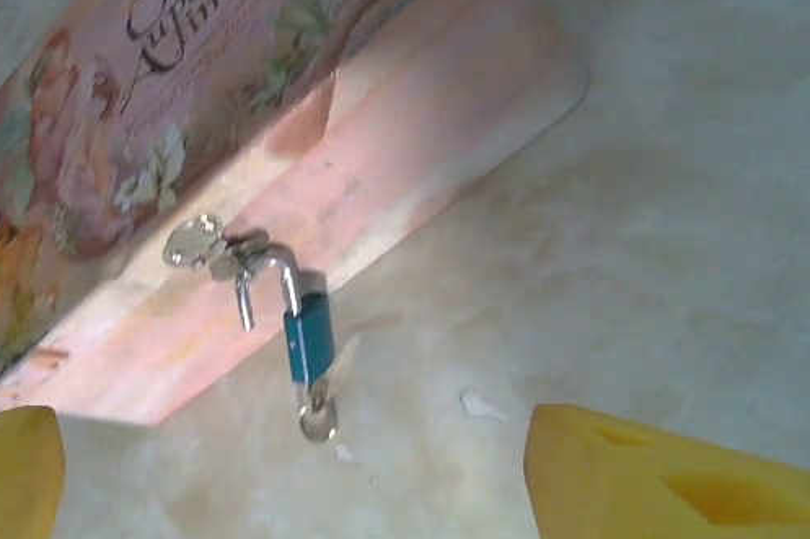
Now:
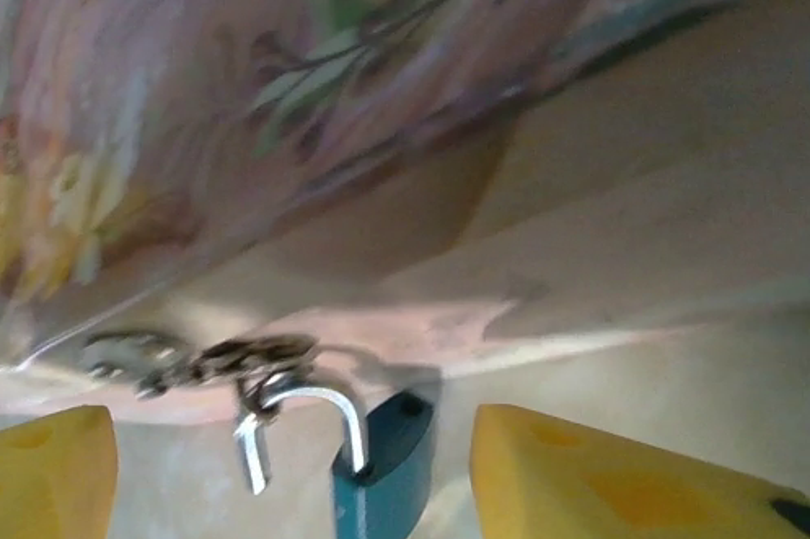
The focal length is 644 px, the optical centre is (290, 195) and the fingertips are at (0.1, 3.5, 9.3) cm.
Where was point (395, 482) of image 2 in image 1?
[319, 318]
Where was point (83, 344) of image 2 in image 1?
[169, 238]
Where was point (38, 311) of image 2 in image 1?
[131, 241]
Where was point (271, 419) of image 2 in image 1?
[252, 278]
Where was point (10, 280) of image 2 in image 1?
[94, 251]
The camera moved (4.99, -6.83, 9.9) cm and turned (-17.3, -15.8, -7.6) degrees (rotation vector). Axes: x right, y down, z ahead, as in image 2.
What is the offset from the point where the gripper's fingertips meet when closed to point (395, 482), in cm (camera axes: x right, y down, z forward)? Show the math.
Same point in image 1: (319, 318)
Lens distortion: small
With the camera's turn undone = (319, 318) rotated by (17.3, 15.8, 7.6) degrees = (499, 137)
Parallax in y = 137 - 482 = -345 px
Pixels from centre = 137 - 195 = -58 px
Depth = (focal length * move down - pixels from centre * move ahead) / parallax = (644 * (-6.83) - (-58) * 9.9) / (-345) = (-4398.52 - (-574.2)) / (-345) = -3824.32 / (-345) = 11.1 cm
Right of the camera = (x - centre x) * depth / focal length = (395 - 290) * 11.1 / 644 = 1.8 cm
Down from the camera = (y - centre y) * depth / focal length = (482 - 195) * 11.1 / 644 = 4.9 cm
Offset = (right, down, depth) - fingertips = (1.8, 4.9, 11.1) - (0.1, 3.5, 9.3) = (1.7, 1.4, 1.8) cm
Between the fingers? no
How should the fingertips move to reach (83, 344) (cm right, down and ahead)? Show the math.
Same point in image 1: (169, 238)
Lens distortion: small
With the camera's turn undone = (169, 238) rotated by (17.3, 15.8, 7.6) degrees = (357, 36)
Parallax in y = 36 - 344 = -308 px
Pixels from centre = 36 - 195 = -159 px
Depth = (focal length * move down - pixels from centre * move ahead) / parallax = (644 * (-6.83) - (-159) * 9.9) / (-308) = (-4398.52 - (-1574.1)) / (-308) = -2824.42 / (-308) = 9.2 cm
Right of the camera = (x - centre x) * depth / focal length = (83 - 290) * 9.2 / 644 = -3.0 cm
Down from the camera = (y - centre y) * depth / focal length = (344 - 195) * 9.2 / 644 = 2.1 cm
Offset = (right, down, depth) - fingertips = (-3.0, 2.1, 9.2) - (0.1, 3.5, 9.3) = (-3.1, -1.4, -0.1) cm
Between the fingers? maybe
